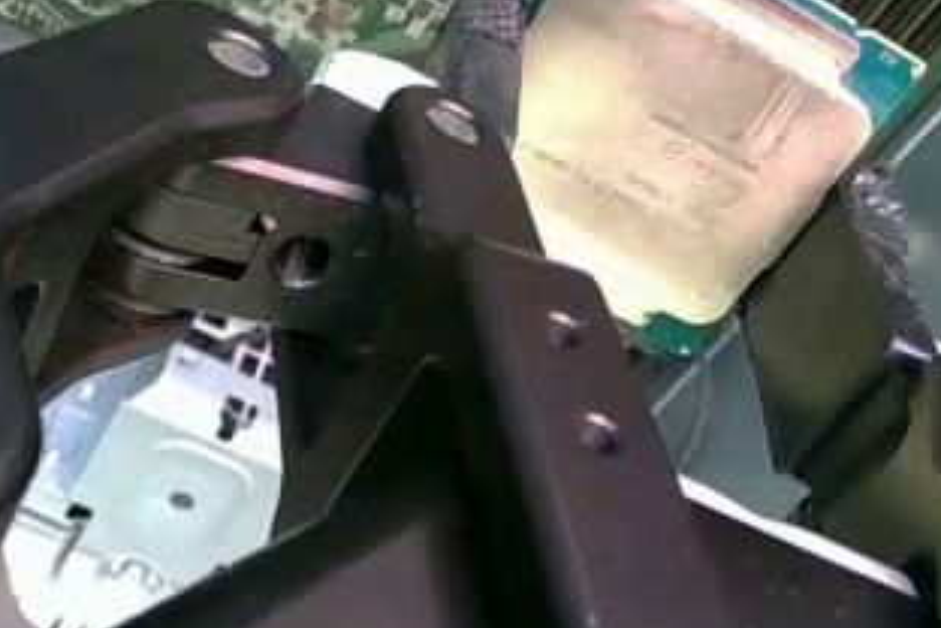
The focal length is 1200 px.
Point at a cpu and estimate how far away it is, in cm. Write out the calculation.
Pixel: (707, 155)
Edge pixels: (522, 38), (808, 219)
Size in the image = √((808 − 522)² + (219 − 38)²) = 338 px
Physical size ≈ 4.2 cm
Distance from the camera = focal length × physical size / size in the image = 1200 × 4.2 / 338 = 14.9 cm
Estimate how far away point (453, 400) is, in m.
0.083
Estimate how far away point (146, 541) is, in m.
0.303
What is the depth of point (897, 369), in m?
0.128
